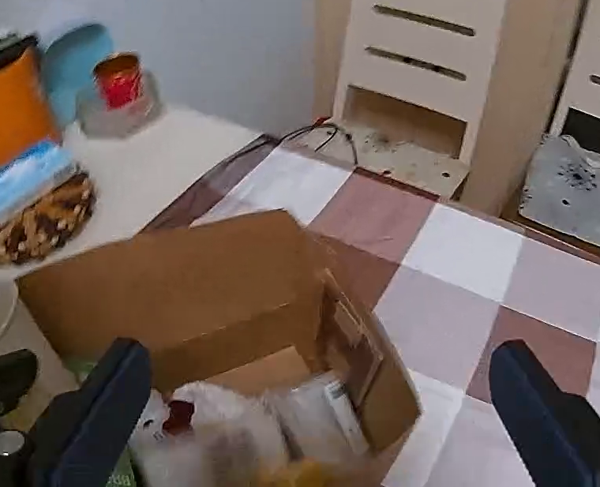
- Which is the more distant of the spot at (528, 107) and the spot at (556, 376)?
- The spot at (528, 107)
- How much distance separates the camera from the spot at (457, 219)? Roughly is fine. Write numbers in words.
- Fifty-one centimetres
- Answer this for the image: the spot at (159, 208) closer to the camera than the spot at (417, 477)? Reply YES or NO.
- NO
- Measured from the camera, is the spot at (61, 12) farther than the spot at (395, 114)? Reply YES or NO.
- NO
